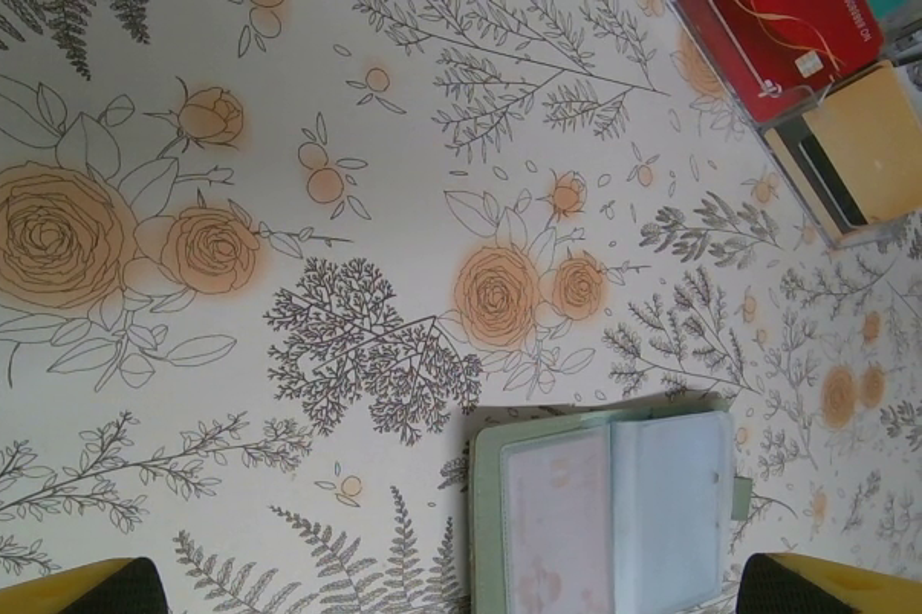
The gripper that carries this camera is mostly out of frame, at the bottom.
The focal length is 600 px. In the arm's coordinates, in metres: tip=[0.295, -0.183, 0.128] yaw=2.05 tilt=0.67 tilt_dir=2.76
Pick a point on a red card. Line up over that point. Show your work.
Red card: at (801, 46)
Spot straight below the gripper: (265, 465)
Offset right in the image ≈ 0.233 m
Offset up in the image ≈ 0.169 m
Image right, in the arm's axes = (cos(yaw), sin(yaw)) = (cos(2.05), sin(2.05)) = (-0.461, 0.887)
Image up, in the arm's axes = (-sin(yaw), cos(yaw)) = (-0.887, -0.461)
Move = offset right × image right + offset up × image up = 0.233 × (-0.461, 0.887) + 0.169 × (-0.887, -0.461) = (-0.257, 0.129) m
New position = tip + move = (0.295, -0.183) + (-0.257, 0.129) = (0.038, -0.054) m
Length of the move = √((-0.257)² + 0.129²) = 0.288 m
Lined up before moving (within 0.02 m)? 0.288 ≥ 0.02, so no
